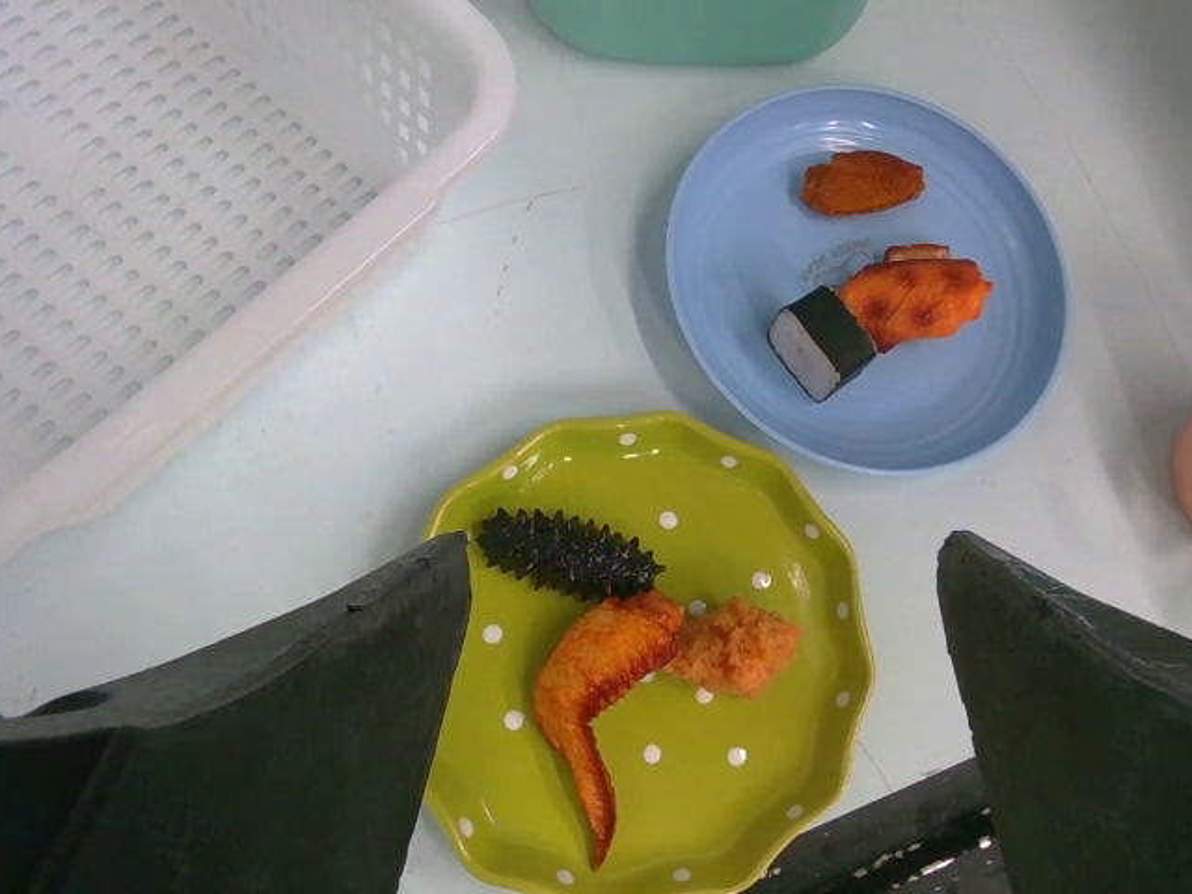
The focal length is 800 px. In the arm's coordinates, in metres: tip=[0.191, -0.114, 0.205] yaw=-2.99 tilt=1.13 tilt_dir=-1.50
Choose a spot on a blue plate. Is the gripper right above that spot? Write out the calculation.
Blue plate: pixel (945, 392)
Where the gripper would land: (635, 602)
Offset right in the picture: about 0.151 m
Offset up in the picture: about 0.104 m
Picture right, in the arm's axes = (cos(yaw), sin(yaw)) = (cos(-2.99), sin(-2.99)) = (-0.989, -0.151)
Picture up, in the arm's axes = (-sin(yaw), cos(yaw)) = (0.151, -0.989)
Move = offset right * picture right + offset up * picture up = 0.151 * (-0.989, -0.151) + 0.104 * (0.151, -0.989) = (-0.134, -0.126) m
Target = tip + move = (0.191, -0.114) + (-0.134, -0.126) = (0.057, -0.240) m
Length of the move = sqrt((-0.134)^2 + (-0.126)^2) = 0.184 m
Lined up (within 0.02 m)? 0.184 >= 0.02, so no
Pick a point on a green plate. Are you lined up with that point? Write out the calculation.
Green plate: pixel (731, 764)
Where the gripper would land: (635, 602)
Offset right in the picture: about 0.043 m
Offset up in the picture: about -0.063 m
Picture right, in the arm's axes = (cos(yaw), sin(yaw)) = (cos(-2.99), sin(-2.99)) = (-0.989, -0.151)
Picture up, in the arm's axes = (-sin(yaw), cos(yaw)) = (0.151, -0.989)
Move = offset right * picture right + offset up * picture up = 0.043 * (-0.989, -0.151) + (-0.063) * (0.151, -0.989) = (-0.052, 0.056) m
Target = tip + move = (0.191, -0.114) + (-0.052, 0.056) = (0.139, -0.058) m
Length of the move = sqrt((-0.052)^2 + 0.056^2) = 0.076 m
Lined up (within 0.02 m)? 0.076 >= 0.02, so no
